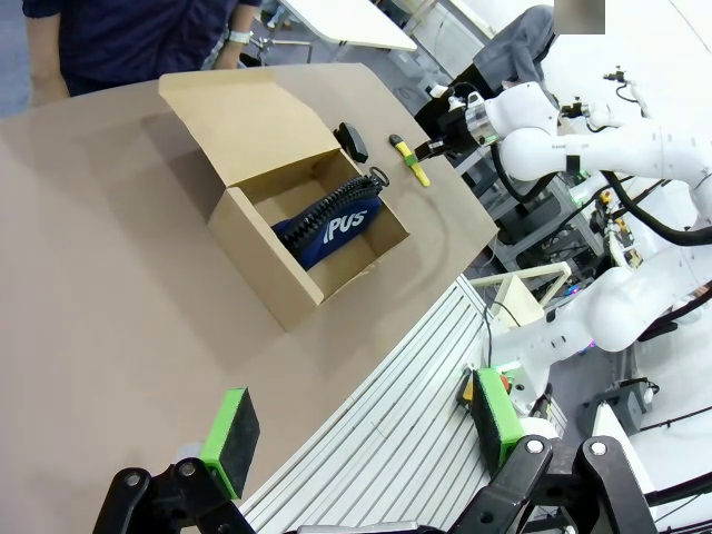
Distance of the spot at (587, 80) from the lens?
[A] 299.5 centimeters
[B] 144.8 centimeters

A

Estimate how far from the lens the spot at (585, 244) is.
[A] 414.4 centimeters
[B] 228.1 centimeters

B

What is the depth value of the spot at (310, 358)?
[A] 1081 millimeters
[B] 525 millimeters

B

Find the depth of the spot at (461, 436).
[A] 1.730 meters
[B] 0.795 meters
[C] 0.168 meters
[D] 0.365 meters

B

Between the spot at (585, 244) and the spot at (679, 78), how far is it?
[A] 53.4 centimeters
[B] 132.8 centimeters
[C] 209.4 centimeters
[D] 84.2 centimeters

C

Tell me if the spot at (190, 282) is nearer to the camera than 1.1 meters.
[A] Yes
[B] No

A

